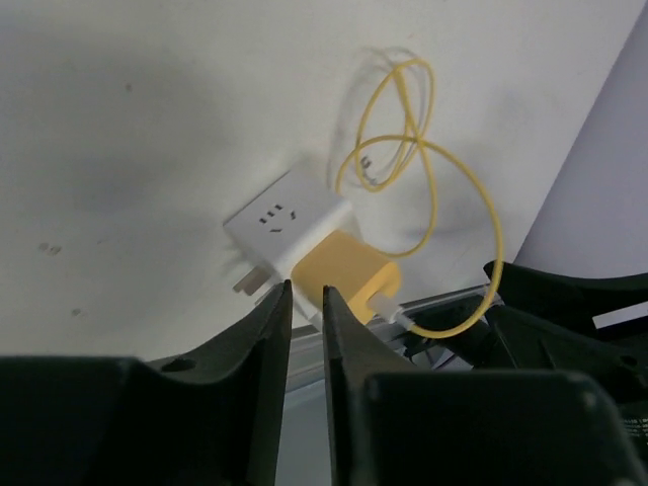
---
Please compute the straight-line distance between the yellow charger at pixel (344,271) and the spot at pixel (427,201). 232 millimetres.
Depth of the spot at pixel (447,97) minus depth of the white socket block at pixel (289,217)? 117 millimetres.
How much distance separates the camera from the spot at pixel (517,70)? 412 millimetres.
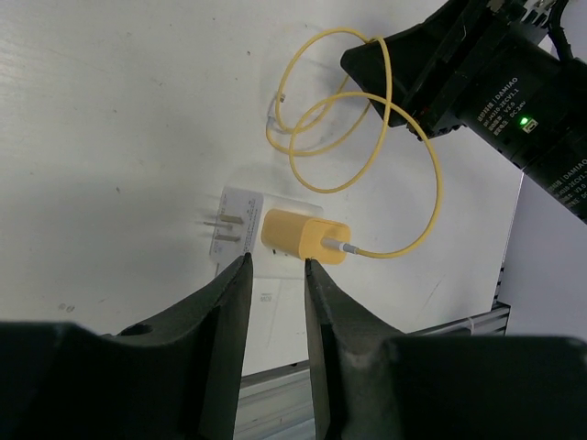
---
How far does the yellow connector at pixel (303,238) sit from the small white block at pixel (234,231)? 70 millimetres.
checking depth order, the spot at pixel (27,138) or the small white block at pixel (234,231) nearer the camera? The spot at pixel (27,138).
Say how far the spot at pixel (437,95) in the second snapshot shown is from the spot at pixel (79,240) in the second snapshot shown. 249 millimetres.
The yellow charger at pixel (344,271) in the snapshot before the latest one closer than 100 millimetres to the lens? No.
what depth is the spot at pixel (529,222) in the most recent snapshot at 721 millimetres.
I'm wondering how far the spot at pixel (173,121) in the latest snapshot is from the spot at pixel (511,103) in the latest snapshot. 217 millimetres.
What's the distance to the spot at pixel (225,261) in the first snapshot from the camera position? 263 millimetres.
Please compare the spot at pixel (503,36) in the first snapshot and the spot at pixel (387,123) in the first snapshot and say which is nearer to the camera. The spot at pixel (387,123) in the first snapshot.
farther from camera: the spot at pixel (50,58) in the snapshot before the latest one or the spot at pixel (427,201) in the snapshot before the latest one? The spot at pixel (427,201) in the snapshot before the latest one.
